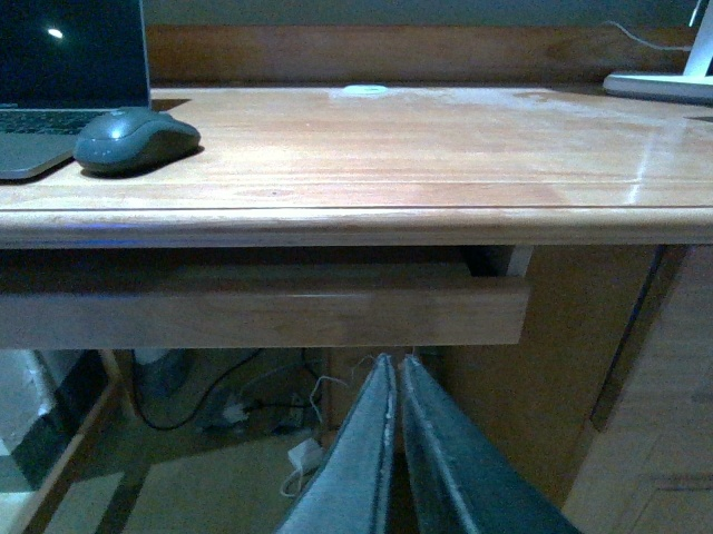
Is the mouse left or right of the gripper, and by how much? [millimeters] Return JSON. Positive means right.
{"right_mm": -170}

How far across, left or right, is the shallow drawer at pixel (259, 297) from the jaws? [millimeters] Return JSON. Count right as positive.
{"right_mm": -75}

How far forward until the jaws are level with the shallow drawer? [millimeters] Return JSON.
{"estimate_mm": 177}

How far forward of the tool tip is the mouse, along the tool axis? [millimeters] Return JSON.
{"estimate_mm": 238}

